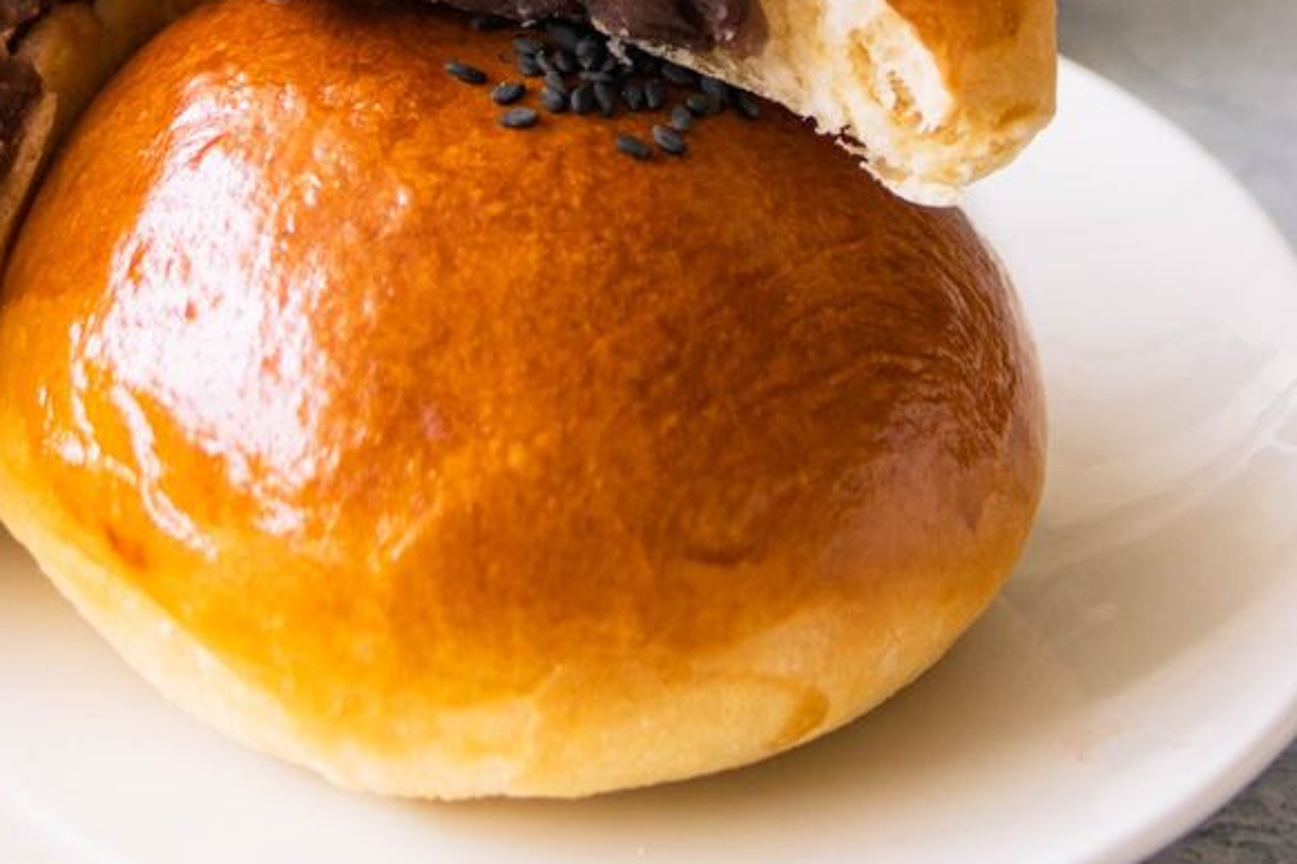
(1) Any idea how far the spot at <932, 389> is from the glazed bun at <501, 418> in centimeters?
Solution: Approximately 3.7 centimeters
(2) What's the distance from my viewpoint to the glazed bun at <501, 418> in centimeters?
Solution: Approximately 33.9 centimeters
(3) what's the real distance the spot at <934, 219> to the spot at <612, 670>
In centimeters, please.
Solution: Approximately 5.1 centimeters
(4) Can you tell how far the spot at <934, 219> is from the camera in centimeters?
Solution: Approximately 36.3 centimeters
